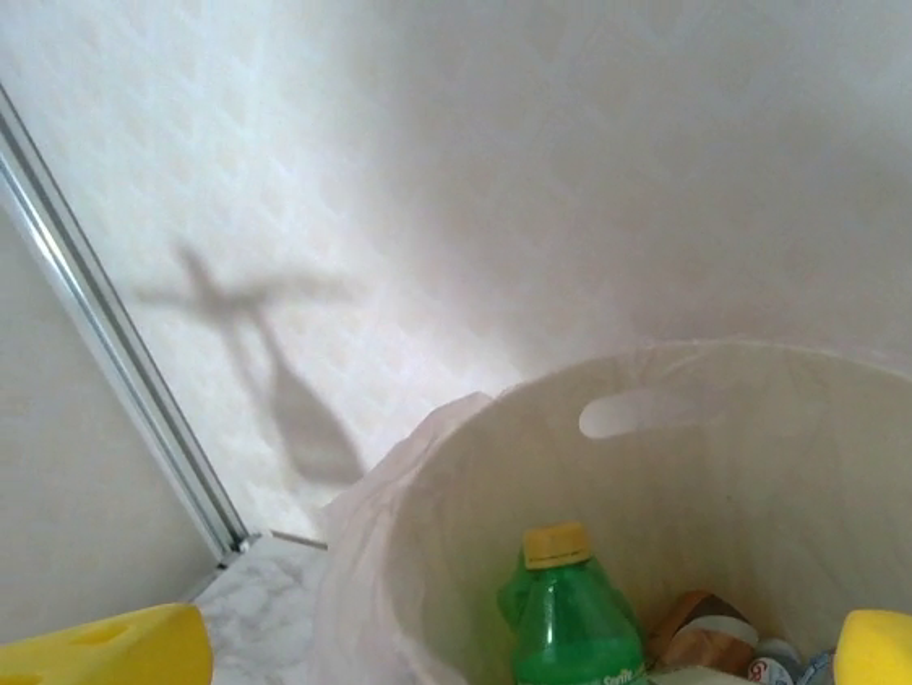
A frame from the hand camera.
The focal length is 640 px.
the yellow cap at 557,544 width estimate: 1.8 cm
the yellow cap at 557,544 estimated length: 3.0 cm
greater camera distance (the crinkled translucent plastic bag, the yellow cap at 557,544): The crinkled translucent plastic bag
